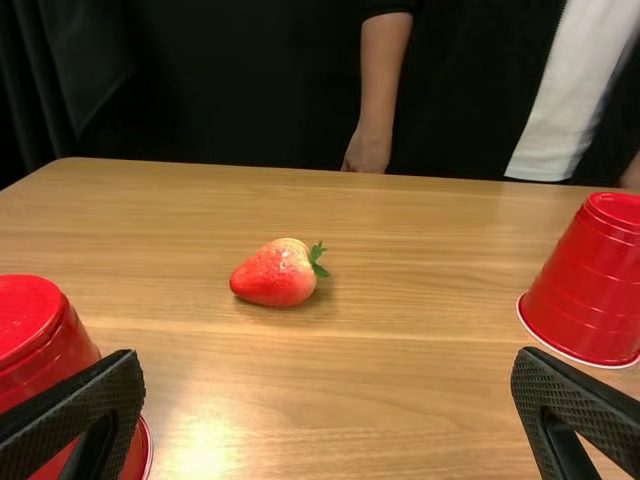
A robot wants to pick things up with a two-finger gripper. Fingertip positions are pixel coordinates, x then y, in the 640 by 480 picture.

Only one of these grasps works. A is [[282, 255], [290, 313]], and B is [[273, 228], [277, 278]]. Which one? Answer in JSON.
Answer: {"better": "A", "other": "finger_hits_object"}

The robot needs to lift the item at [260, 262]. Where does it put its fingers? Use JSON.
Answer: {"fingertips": [[231, 267], [323, 292]]}

